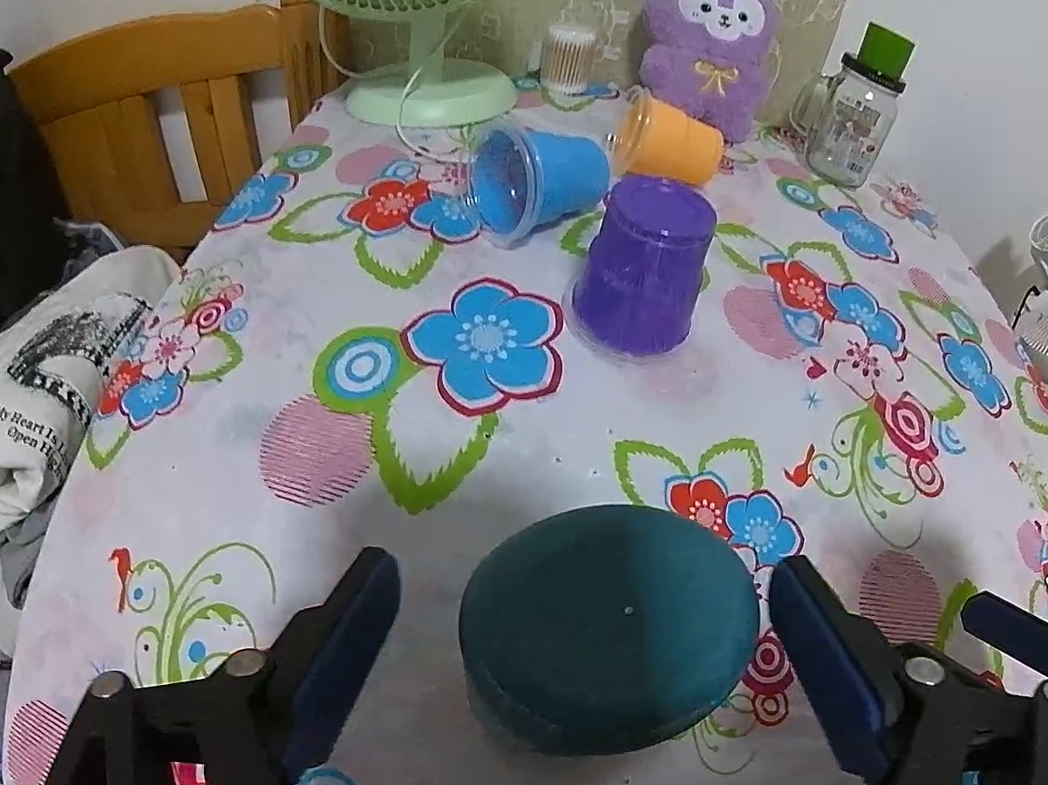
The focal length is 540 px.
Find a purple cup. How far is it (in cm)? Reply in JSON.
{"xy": [640, 279], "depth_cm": 24.9}
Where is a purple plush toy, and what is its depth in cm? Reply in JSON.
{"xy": [712, 19], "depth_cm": 41.5}
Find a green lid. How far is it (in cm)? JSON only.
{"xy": [887, 50], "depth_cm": 37.6}
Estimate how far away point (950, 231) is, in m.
0.69
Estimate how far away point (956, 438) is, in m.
0.30
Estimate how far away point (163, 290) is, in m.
0.45
